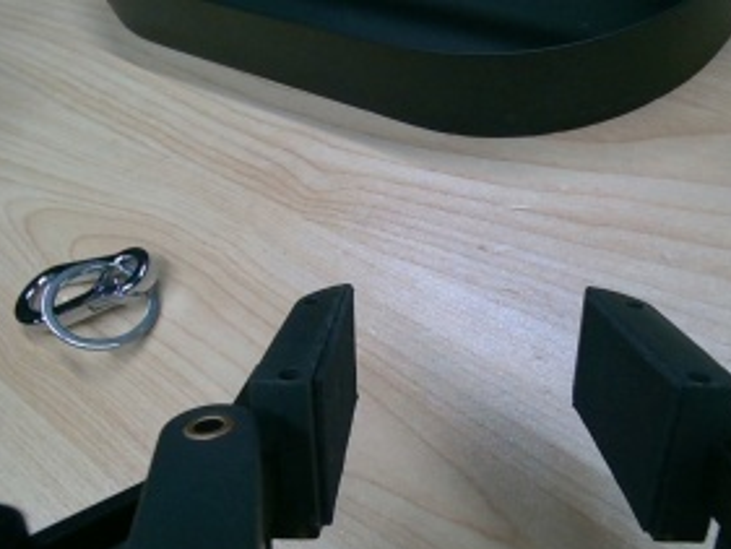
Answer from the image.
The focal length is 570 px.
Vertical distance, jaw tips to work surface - 2.8 cm.
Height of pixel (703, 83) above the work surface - 0.0 cm.
